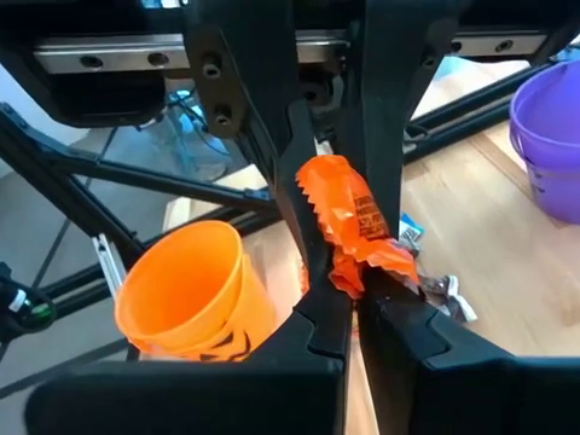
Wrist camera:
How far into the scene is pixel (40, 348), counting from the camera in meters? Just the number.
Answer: 2.219
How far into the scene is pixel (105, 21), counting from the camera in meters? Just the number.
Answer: 0.125
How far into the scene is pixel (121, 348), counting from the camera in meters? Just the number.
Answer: 1.912
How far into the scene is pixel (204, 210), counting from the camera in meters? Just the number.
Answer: 0.712
